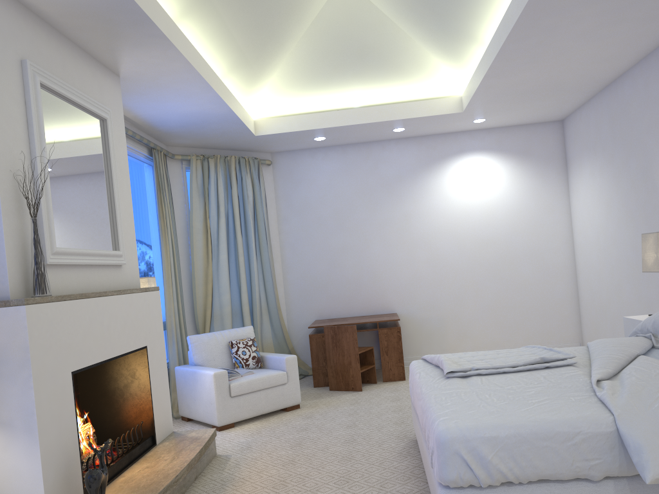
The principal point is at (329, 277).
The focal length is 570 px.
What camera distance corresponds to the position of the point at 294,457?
11.6ft

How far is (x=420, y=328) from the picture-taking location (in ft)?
20.5

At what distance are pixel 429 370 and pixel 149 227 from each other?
308 centimetres

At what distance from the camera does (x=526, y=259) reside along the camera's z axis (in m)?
6.17

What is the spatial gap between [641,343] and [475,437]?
1.70 meters

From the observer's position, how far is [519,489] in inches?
82.9

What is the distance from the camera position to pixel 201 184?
5.72m

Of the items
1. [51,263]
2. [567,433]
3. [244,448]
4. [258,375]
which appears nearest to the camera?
[567,433]

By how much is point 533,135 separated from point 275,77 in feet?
9.36

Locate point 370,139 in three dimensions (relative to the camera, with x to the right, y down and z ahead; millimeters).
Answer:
(442, -1492, 6170)

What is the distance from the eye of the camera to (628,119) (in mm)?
4619

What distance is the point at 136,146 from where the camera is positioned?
4.79 m

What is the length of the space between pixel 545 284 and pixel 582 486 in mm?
4359

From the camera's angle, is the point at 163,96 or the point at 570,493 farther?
the point at 163,96

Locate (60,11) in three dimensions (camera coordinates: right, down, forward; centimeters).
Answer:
(-130, -129, 275)

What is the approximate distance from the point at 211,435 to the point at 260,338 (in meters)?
2.44

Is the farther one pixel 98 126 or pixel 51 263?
pixel 98 126

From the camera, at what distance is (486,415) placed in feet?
7.27

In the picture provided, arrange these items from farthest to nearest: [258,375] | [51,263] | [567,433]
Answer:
[258,375] → [51,263] → [567,433]

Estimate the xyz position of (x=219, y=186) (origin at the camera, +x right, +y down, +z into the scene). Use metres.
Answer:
(-1.12, -0.92, 5.80)

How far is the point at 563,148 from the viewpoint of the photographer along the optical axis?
611cm

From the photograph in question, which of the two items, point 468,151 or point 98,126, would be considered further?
point 468,151

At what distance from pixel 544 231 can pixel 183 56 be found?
4.28 m
